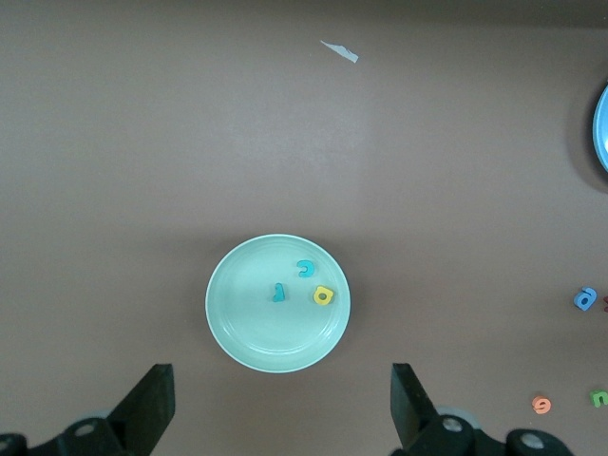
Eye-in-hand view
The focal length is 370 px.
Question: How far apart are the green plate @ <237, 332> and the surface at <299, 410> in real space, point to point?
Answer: I get 15.6 cm.

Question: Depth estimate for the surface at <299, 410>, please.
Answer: Its depth is about 55.1 cm.

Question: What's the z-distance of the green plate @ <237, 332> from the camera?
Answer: About 52.0 cm from the camera.

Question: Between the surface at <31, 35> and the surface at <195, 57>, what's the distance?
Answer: 20.4 cm

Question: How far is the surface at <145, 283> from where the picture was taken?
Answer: 51.3 cm from the camera.

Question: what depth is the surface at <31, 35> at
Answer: Roughly 46.4 cm from the viewpoint.

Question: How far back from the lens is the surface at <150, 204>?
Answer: The surface at <150, 204> sits about 50.0 cm away.

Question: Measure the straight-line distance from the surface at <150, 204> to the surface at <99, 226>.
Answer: 7.7 cm or so.

